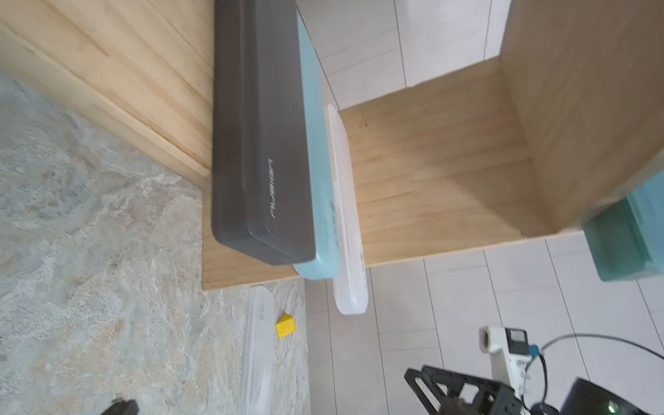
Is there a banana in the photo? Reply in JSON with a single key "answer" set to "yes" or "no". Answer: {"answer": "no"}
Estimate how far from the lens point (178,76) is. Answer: Approximately 14.3 cm
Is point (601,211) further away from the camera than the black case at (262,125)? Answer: Yes
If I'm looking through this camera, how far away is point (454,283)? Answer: Approximately 77.7 cm
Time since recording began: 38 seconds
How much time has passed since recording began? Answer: 38 seconds have passed since recording began.
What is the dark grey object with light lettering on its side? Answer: It is a dark grey case, like a pencil or stationery box.
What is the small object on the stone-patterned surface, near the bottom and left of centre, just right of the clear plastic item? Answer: a small yellow block
